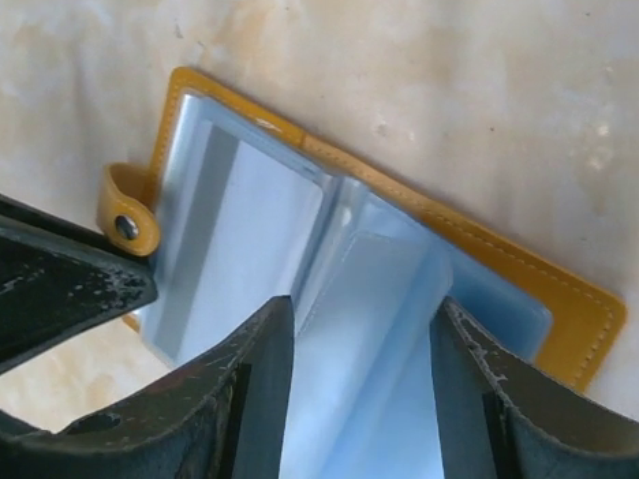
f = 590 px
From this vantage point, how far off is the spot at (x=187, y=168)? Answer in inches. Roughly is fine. It's roughly 8 in from the lens.
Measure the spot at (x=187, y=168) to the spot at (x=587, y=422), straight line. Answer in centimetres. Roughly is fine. The distance is about 16 cm.
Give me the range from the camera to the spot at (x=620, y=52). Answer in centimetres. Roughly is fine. Depth: 13 cm.
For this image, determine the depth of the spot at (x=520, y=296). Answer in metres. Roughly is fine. I'd say 0.15 m.
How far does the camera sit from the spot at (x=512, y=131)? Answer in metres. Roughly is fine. 0.15 m from the camera.
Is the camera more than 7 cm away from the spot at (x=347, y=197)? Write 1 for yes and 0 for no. 1
